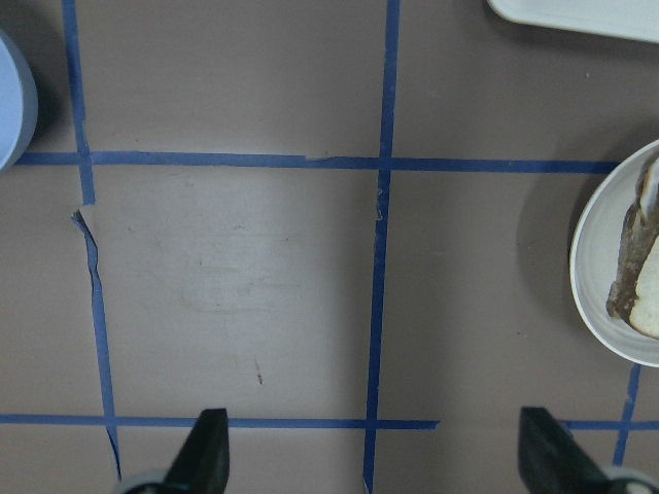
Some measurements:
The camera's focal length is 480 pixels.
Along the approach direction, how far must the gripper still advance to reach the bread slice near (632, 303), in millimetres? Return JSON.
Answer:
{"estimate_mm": 242}
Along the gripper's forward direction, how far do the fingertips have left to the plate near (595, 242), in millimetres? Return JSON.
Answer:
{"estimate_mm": 244}
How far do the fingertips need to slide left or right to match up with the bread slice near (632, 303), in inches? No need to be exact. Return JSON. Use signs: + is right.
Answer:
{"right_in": 9}
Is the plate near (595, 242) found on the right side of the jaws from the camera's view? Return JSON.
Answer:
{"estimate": true}
